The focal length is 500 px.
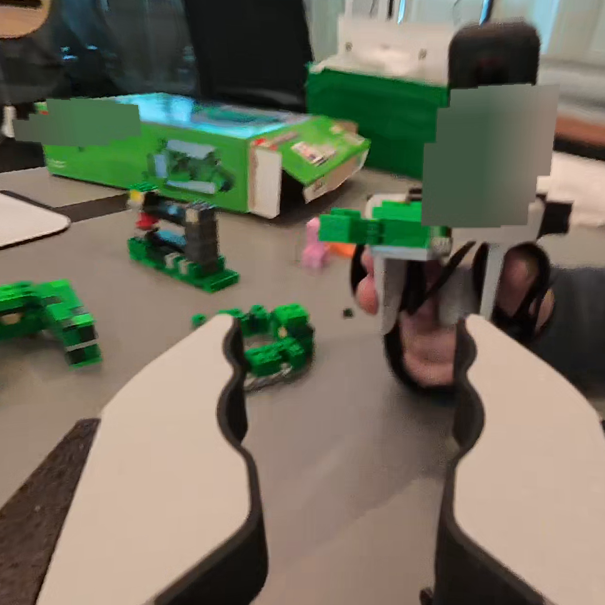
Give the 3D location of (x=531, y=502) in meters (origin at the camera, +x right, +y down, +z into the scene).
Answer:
(0.035, 0.030, 0.070)

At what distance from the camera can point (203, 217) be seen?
0.391 meters

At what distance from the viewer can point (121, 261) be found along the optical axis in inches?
17.37

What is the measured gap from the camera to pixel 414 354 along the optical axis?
0.268m

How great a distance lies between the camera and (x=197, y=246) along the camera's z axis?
1.300 feet

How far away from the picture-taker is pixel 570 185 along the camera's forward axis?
2.310 ft

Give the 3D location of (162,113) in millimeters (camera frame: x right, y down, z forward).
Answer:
(-154, -209, 617)

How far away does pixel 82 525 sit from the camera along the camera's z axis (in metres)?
0.072

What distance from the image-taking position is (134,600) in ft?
0.200

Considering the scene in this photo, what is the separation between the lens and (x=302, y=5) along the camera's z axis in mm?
1645

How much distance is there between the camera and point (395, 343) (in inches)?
11.18

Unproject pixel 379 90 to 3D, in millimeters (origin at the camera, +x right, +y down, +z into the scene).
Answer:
(114, -294, 742)
